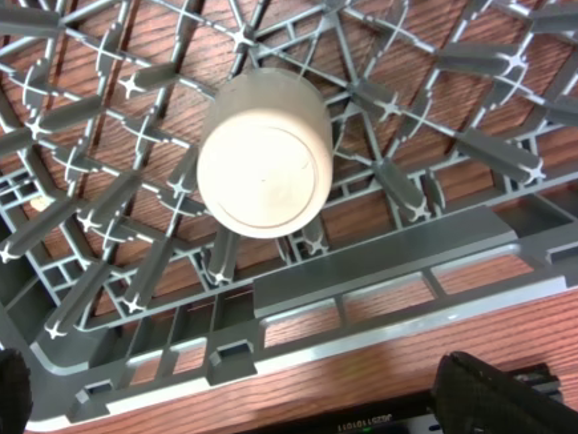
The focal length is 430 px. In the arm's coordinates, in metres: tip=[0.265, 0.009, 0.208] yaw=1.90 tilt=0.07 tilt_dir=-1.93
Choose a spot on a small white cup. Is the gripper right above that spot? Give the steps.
Small white cup: pixel (265, 159)
Spot straight below the gripper: (245, 212)
Offset right in the picture ≈ 0.008 m
Offset up in the picture ≈ 0.023 m
Picture right, in the arm's axes = (cos(yaw), sin(yaw)) = (cos(1.90), sin(1.90)) = (-0.323, 0.946)
Picture up, in the arm's axes = (-sin(yaw), cos(yaw)) = (-0.946, -0.323)
Move = offset right · picture right + offset up · picture up = 0.008 · (-0.323, 0.946) + 0.023 · (-0.946, -0.323) = (-0.024, 0.000) m
New position = tip + move = (0.265, 0.009) + (-0.024, 0.000) = (0.241, 0.009) m
Distance to move = √((-0.024)² + 0.000²) = 0.024 m
Lined up (within 0.02 m)? 0.024 ≥ 0.02, so no
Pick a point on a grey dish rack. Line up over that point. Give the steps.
Grey dish rack: pixel (134, 357)
Spot straight below the gripper: (245, 212)
Offset right in the picture ≈ -0.074 m
Offset up in the picture ≈ -0.129 m
Picture right, in the arm's axes = (cos(yaw), sin(yaw)) = (cos(1.90), sin(1.90)) = (-0.323, 0.946)
Picture up, in the arm's axes = (-sin(yaw), cos(yaw)) = (-0.946, -0.323)
Move = offset right · picture right + offset up · picture up = -0.074 · (-0.323, 0.946) + (-0.129) · (-0.946, -0.323) = (0.146, -0.028) m
New position = tip + move = (0.265, 0.009) + (0.146, -0.028) = (0.411, -0.019) m
Distance to move = √(0.146² + (-0.028)²) = 0.149 m
Lined up before the move (within 0.02 m)? 0.149 ≥ 0.02, so no
